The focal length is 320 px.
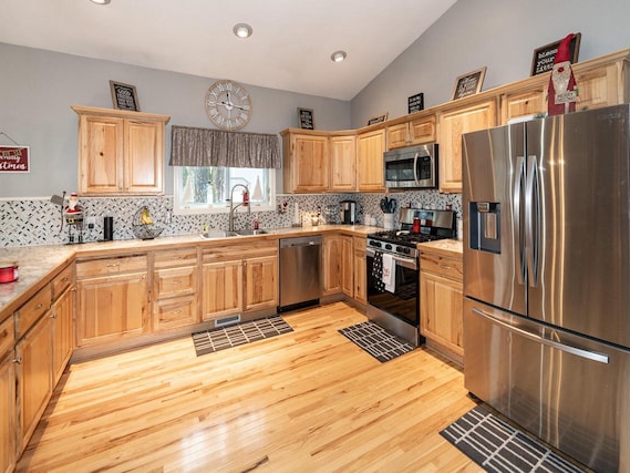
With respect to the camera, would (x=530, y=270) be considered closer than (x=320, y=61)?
Yes

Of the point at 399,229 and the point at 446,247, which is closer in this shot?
the point at 446,247

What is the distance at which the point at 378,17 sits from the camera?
11.2ft

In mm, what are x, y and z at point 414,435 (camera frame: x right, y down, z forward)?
(623, 1246, 2016)

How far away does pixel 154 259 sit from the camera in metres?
3.21

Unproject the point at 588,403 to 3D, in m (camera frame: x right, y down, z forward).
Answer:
(1.45, 0.89, 1.71)

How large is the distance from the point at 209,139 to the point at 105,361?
2602mm

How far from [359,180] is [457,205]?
1395 mm

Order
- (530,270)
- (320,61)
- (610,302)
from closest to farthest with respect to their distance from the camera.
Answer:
(610,302), (530,270), (320,61)

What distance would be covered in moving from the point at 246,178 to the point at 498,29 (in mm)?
3220

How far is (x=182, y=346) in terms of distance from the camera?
324 cm

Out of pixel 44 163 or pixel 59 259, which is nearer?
pixel 59 259

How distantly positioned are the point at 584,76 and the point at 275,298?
11.3 ft

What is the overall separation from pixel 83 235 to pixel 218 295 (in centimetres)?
153

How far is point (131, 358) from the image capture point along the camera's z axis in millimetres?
3009

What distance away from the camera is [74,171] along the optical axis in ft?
11.0

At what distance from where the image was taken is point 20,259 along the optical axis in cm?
253

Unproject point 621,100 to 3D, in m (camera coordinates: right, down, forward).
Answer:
(1.91, -0.85, 2.01)

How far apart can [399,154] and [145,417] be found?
3346mm

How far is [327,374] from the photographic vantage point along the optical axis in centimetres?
270

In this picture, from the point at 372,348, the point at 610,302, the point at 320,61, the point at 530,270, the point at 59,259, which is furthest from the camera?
the point at 320,61

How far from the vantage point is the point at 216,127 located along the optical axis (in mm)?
4073

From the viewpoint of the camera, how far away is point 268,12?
3114mm
